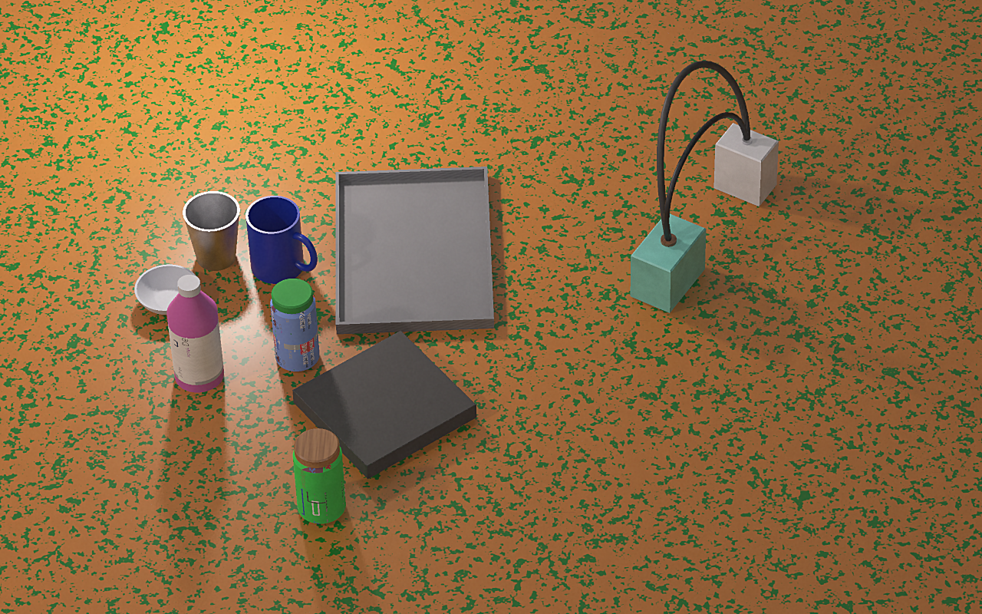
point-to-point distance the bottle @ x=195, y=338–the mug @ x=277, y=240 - 0.23 m
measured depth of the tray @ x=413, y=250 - 5.09 m
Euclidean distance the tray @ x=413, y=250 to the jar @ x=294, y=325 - 0.29 m
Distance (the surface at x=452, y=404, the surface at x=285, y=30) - 0.83 m
